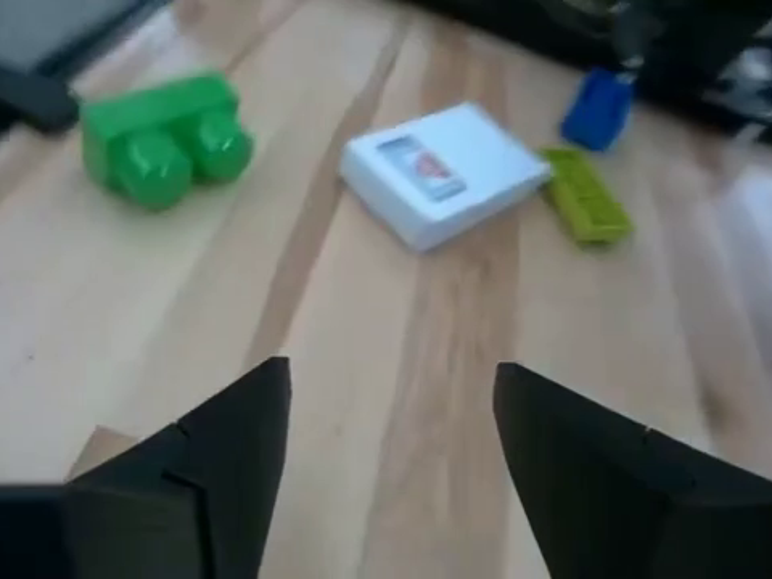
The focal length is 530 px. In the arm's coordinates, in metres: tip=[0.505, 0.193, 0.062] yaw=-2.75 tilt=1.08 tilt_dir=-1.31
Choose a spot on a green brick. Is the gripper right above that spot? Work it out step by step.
Green brick: at (164, 137)
Spot straight below the gripper: (322, 497)
Offset right in the image ≈ -0.073 m
Offset up in the image ≈ 0.123 m
Image right, in the arm's axes = (cos(yaw), sin(yaw)) = (cos(-2.75), sin(-2.75)) = (-0.924, -0.382)
Image up, in the arm's axes = (-sin(yaw), cos(yaw)) = (0.382, -0.924)
Move = offset right × image right + offset up × image up = -0.073 × (-0.924, -0.382) + 0.123 × (0.382, -0.924) = (0.114, -0.086) m
Goal = tip + move = (0.505, 0.193) + (0.114, -0.086) = (0.619, 0.107) m
Distance to move = √(0.114² + (-0.086)²) = 0.143 m
Lined up (within 0.02 m)? 0.143 ≥ 0.02, so no
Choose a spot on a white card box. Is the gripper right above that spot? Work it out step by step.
White card box: at (443, 171)
Spot straight below the gripper: (322, 497)
Offset right in the image ≈ 0.049 m
Offset up in the image ≈ 0.148 m
Image right, in the arm's axes = (cos(yaw), sin(yaw)) = (cos(-2.75), sin(-2.75)) = (-0.924, -0.382)
Image up, in the arm's axes = (-sin(yaw), cos(yaw)) = (0.382, -0.924)
Move = offset right × image right + offset up × image up = 0.049 × (-0.924, -0.382) + 0.148 × (0.382, -0.924) = (0.011, -0.155) m
Goal = tip + move = (0.505, 0.193) + (0.011, -0.155) = (0.516, 0.038) m
Distance to move = √(0.011² + (-0.155)²) = 0.155 m
Lined up (within 0.02 m)? 0.155 ≥ 0.02, so no
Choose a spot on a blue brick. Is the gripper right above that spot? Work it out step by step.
Blue brick: at (599, 105)
Spot straight below the gripper: (322, 497)
Offset right in the image ≈ 0.167 m
Offset up in the image ≈ 0.246 m
Image right, in the arm's axes = (cos(yaw), sin(yaw)) = (cos(-2.75), sin(-2.75)) = (-0.924, -0.382)
Image up, in the arm's axes = (-sin(yaw), cos(yaw)) = (0.382, -0.924)
Move = offset right × image right + offset up × image up = 0.167 × (-0.924, -0.382) + 0.246 × (0.382, -0.924) = (-0.060, -0.291) m
Goal = tip + move = (0.505, 0.193) + (-0.060, -0.291) = (0.445, -0.098) m
Distance to move = √((-0.060)² + (-0.291)²) = 0.297 m
Lined up (within 0.02 m)? 0.297 ≥ 0.02, so no
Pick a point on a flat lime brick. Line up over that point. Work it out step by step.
Flat lime brick: at (586, 192)
Spot straight below the gripper: (322, 497)
Offset right in the image ≈ 0.138 m
Offset up in the image ≈ 0.167 m
Image right, in the arm's axes = (cos(yaw), sin(yaw)) = (cos(-2.75), sin(-2.75)) = (-0.924, -0.382)
Image up, in the arm's axes = (-sin(yaw), cos(yaw)) = (0.382, -0.924)
Move = offset right × image right + offset up × image up = 0.138 × (-0.924, -0.382) + 0.167 × (0.382, -0.924) = (-0.064, -0.207) m
Goal = tip + move = (0.505, 0.193) + (-0.064, -0.207) = (0.441, -0.014) m
Distance to move = √((-0.064)² + (-0.207)²) = 0.217 m
Lined up before the move (within 0.02 m)? 0.217 ≥ 0.02, so no
